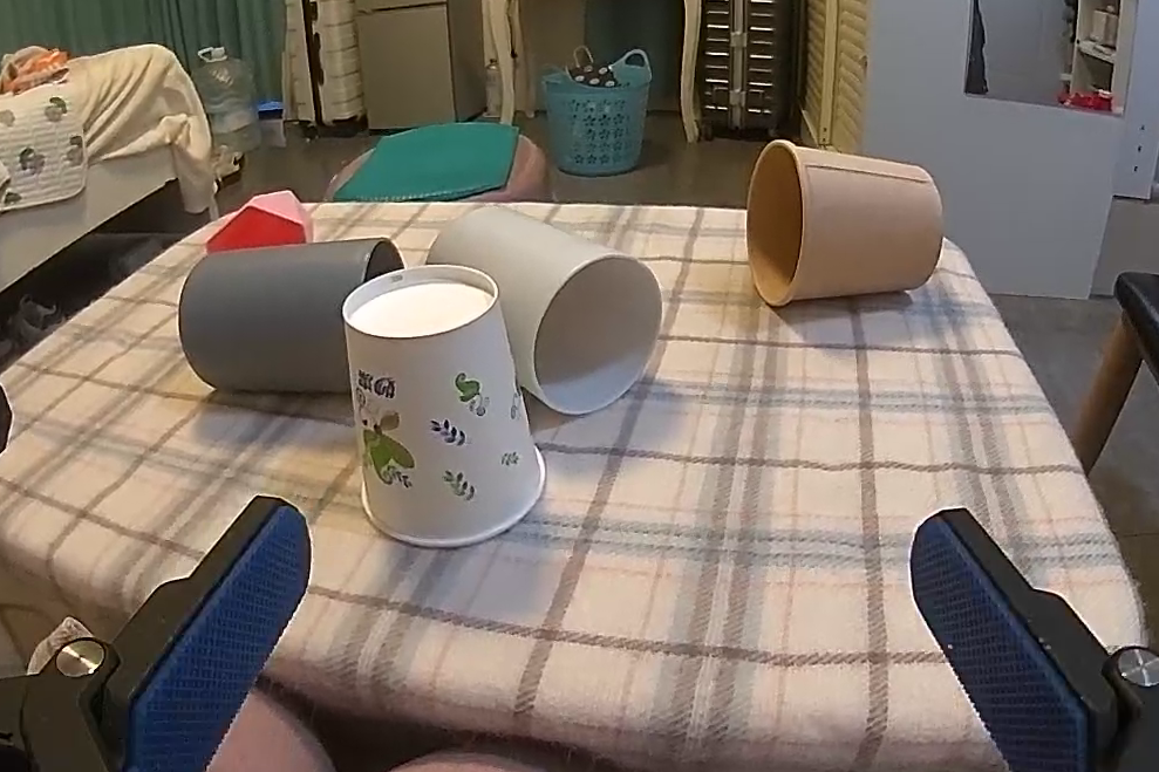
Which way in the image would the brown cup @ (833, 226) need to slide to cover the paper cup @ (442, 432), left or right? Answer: Left
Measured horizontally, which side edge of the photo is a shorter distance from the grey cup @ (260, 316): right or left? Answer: Left
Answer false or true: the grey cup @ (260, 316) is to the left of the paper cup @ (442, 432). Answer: True
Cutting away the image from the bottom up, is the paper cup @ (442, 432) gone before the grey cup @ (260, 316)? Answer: Yes
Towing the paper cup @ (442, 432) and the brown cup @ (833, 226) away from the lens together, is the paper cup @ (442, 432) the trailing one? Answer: Yes
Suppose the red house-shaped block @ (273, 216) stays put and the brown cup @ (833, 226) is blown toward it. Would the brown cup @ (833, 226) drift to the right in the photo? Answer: No
